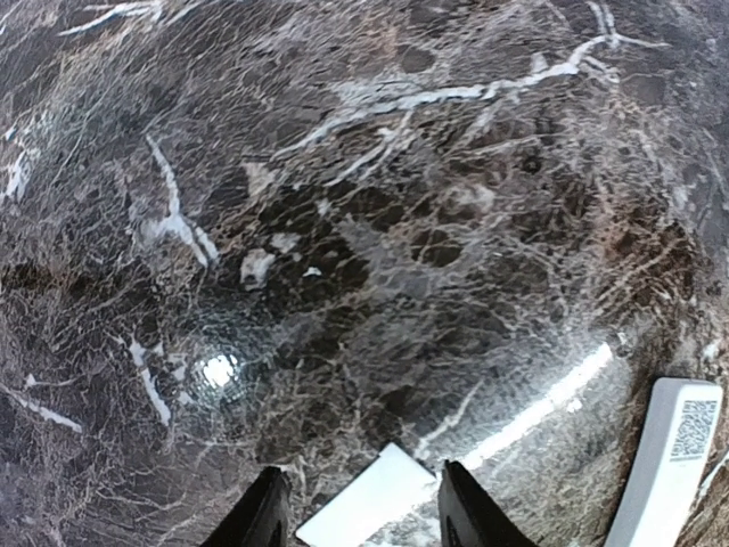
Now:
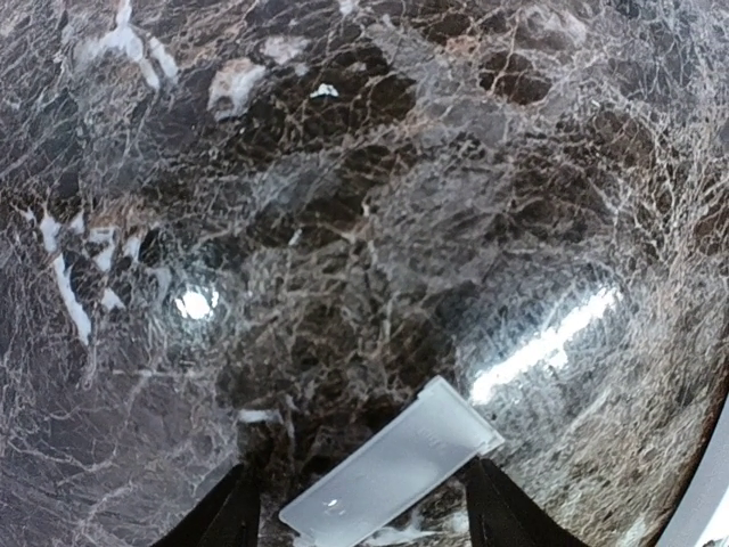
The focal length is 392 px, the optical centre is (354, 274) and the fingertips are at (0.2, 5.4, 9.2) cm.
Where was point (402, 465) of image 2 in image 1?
[374, 498]
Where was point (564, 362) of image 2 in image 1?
[480, 431]
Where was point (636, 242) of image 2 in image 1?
[532, 347]
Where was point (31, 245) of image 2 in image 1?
[123, 360]
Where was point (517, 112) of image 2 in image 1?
[437, 273]
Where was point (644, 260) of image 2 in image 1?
[540, 358]
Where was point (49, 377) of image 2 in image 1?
[136, 446]
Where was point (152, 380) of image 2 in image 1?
[213, 447]
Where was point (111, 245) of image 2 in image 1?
[183, 365]
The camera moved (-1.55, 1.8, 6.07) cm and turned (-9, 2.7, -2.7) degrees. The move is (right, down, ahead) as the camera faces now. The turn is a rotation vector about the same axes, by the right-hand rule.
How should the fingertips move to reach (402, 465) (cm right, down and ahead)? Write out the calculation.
Match in image 1: (374, 498)
Lens distortion: large, but it has little effect on this depth
Without the rotation = (374, 498) rotated by (9, -2.7, 2.7) degrees = (346, 423)
Shift in x = 346 - 402 = -56 px
Pixels from centre = 346 - 354 = -8 px
Depth = (focal length · move right - pixels from centre · move ahead) / shift = (392 · (-1.55) - (-8) · 6.07) / (-56) = (-607.6 - (-48.56)) / (-56) = -559.04 / (-56) = 10.0 cm
Right of the camera ≈ 1.3 cm
Down from the camera ≈ 5.3 cm
Offset = (right, down, depth) - fingertips = (1.3, 5.3, 10.0) - (0.2, 5.4, 9.2) = (1.1, -0.1, 0.8) cm
Would the fingertips close on that exact spot? maybe
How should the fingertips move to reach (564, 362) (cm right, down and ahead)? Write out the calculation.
Match in image 1: (480, 431)
Lens distortion: too large to triangulate
Depth ≈ 9.3 cm
Right of the camera ≈ 5.6 cm
Down from the camera ≈ 2.4 cm
Offset = (right, down, depth) - fingertips = (5.6, 2.4, 9.3) - (0.2, 5.4, 9.2) = (5.4, -3.0, 0.1) cm
Would the fingertips close on that exact spot? no
